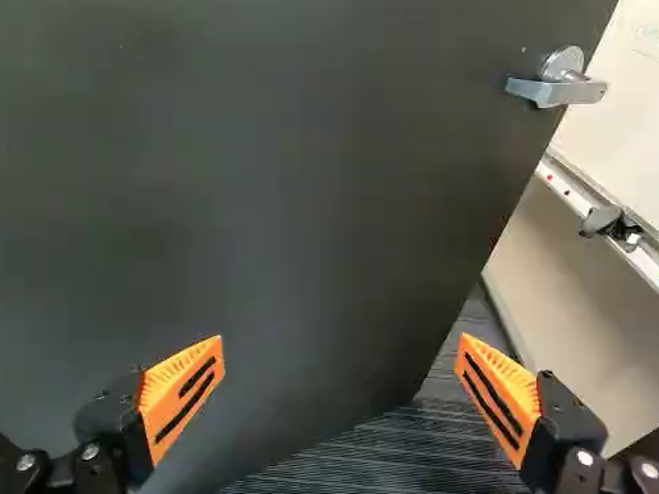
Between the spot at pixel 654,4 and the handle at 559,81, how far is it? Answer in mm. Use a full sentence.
The handle at 559,81 and the spot at pixel 654,4 are 752 mm apart.
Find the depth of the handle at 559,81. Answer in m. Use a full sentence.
From the lens, the handle at 559,81 is about 0.426 m away.
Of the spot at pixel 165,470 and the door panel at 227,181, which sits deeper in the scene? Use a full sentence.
From the camera's viewpoint, the farther of the spot at pixel 165,470 and the door panel at 227,181 is the spot at pixel 165,470.
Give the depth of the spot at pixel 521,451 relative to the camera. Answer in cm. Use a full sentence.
The spot at pixel 521,451 lies at roughly 11.6 cm from the camera.
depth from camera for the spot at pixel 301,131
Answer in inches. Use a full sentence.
The spot at pixel 301,131 has a depth from the camera of 13.7 in.
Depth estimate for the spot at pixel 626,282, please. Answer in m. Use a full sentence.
From the lens, the spot at pixel 626,282 is about 0.874 m away.
